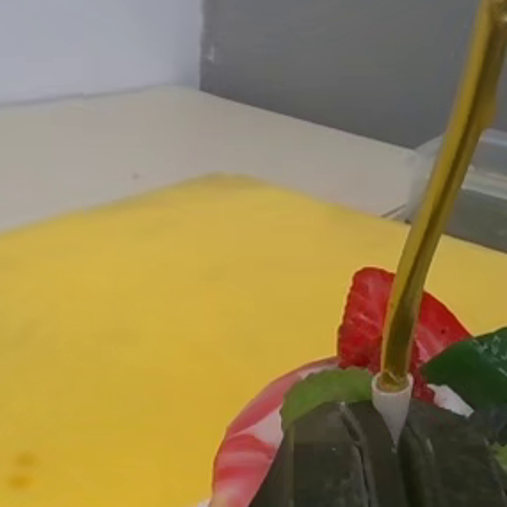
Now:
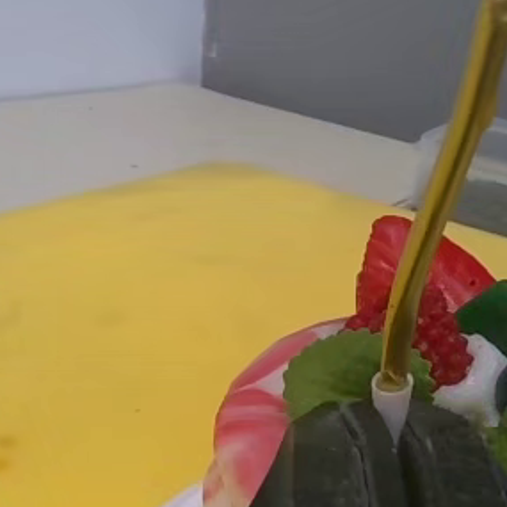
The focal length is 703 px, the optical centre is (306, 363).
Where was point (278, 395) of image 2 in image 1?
[268, 442]
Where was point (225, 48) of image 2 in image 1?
[223, 52]
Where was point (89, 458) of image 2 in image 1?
[102, 476]
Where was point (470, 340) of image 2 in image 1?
[437, 391]
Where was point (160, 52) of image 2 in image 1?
[159, 56]
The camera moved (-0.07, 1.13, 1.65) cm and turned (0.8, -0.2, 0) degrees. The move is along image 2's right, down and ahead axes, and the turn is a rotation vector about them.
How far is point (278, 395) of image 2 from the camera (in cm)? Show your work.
Match in image 1: (268, 442)
Lens distortion: small
With the camera's turn undone = (268, 442) rotated by (-0.8, 0.2, 0) degrees = (270, 452)
Disparity in y = 452 - 395 = 57 px
Pixels from centre = 452 - 363 = 89 px
Depth = (focal length · move down - pixels from centre · move ahead) / disparity = (703 · 1.13 - 89 · 1.65) / 57 = (794.39 - 146.85) / 57 = 647.54 / 57 = 11.4 cm
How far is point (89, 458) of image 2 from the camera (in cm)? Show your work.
Match in image 1: (102, 476)
Lens distortion: small
With the camera's turn undone = (102, 476) rotated by (-0.8, 0.2, 0) degrees = (104, 486)
Disparity in y = 486 - 458 = 28 px
Pixels from centre = 486 - 363 = 123 px
Depth = (focal length · move down - pixels from centre · move ahead) / disparity = (703 · 1.13 - 123 · 1.65) / 28 = (794.39 - 202.95) / 28 = 591.44 / 28 = 21.1 cm
